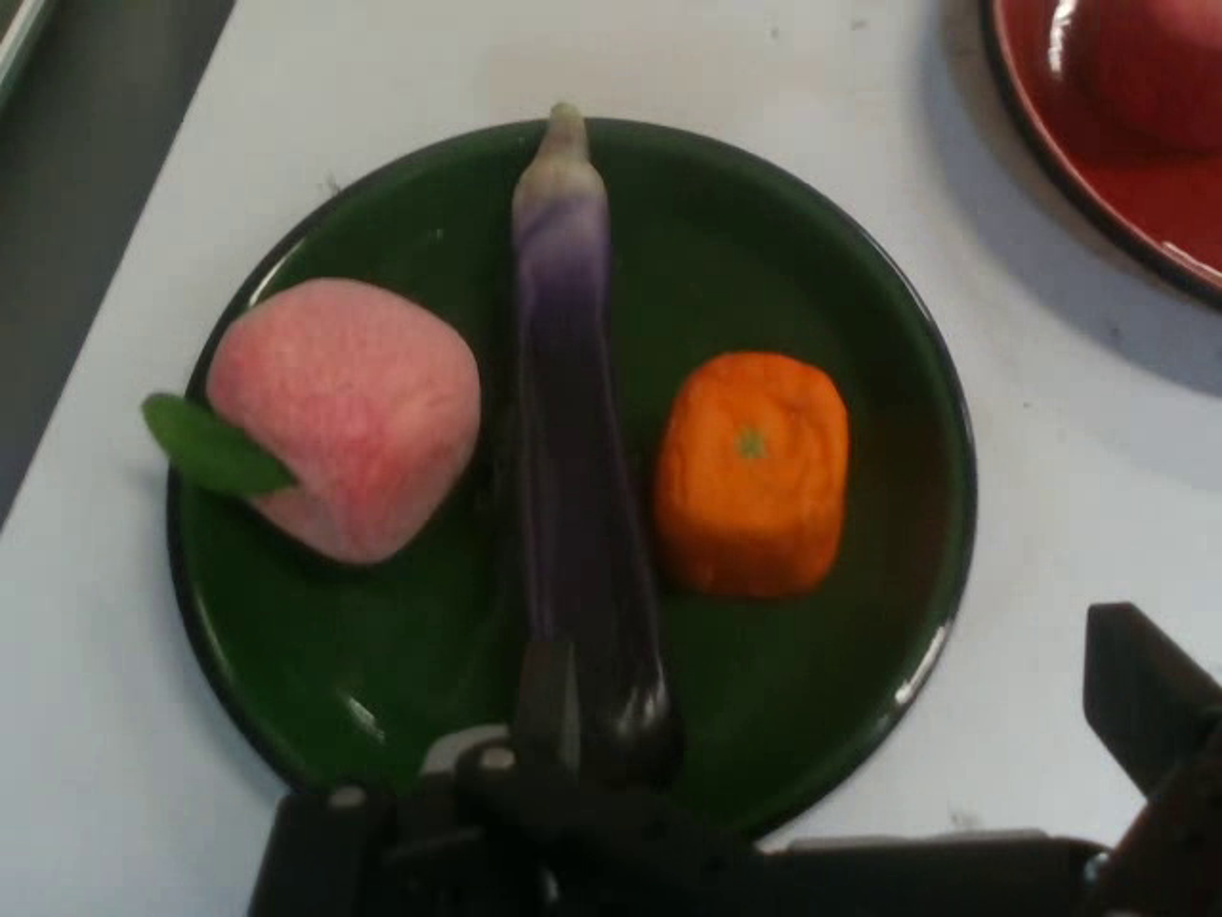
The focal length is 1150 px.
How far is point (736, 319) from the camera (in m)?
0.36
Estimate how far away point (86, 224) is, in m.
0.38
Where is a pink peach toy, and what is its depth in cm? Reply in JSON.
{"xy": [342, 417], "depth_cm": 29.3}
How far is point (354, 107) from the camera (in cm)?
39.5
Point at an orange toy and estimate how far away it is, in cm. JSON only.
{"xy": [753, 472], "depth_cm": 30.3}
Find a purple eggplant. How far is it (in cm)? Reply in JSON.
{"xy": [573, 476], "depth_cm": 32.0}
